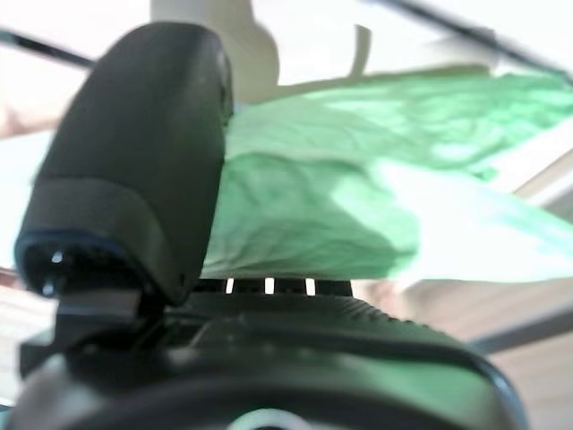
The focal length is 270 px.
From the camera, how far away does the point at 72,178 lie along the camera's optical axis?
5.2 centimetres

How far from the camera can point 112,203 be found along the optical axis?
5.1 centimetres

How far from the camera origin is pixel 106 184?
0.170ft

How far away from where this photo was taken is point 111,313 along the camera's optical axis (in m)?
0.051

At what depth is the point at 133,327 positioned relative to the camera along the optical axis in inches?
2.00

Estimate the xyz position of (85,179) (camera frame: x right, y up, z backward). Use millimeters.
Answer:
(-34, 7, -52)

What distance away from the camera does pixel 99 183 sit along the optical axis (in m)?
0.052

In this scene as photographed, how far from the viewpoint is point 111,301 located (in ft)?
0.170

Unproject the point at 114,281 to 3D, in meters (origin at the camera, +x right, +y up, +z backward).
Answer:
(-0.030, -0.013, -0.054)

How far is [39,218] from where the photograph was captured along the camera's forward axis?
0.161 feet
